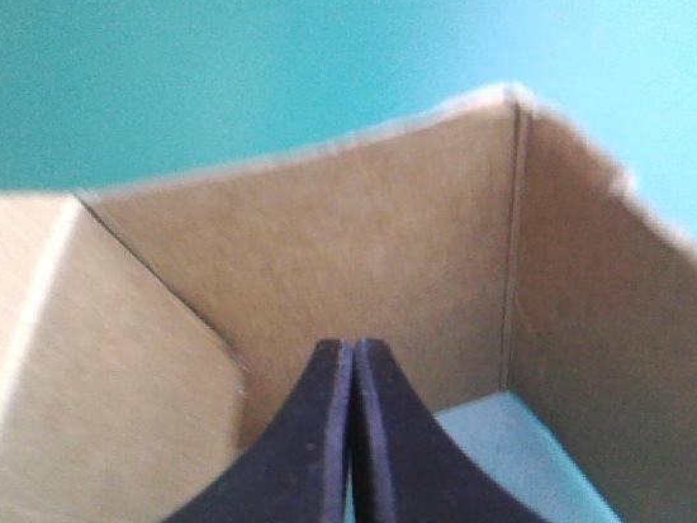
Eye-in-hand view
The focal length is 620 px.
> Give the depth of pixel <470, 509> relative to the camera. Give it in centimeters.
About 7.0 centimetres
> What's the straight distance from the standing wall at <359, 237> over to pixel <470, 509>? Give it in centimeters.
About 11.1 centimetres
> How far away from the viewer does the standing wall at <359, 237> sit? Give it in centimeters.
About 17.5 centimetres
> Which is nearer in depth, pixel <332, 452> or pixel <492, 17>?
Pixel <332, 452>
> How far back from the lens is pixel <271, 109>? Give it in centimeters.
About 36.0 centimetres
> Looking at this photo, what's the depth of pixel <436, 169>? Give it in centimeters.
About 15.8 centimetres
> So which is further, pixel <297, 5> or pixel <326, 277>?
Pixel <297, 5>
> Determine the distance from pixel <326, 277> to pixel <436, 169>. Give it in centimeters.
About 5.1 centimetres
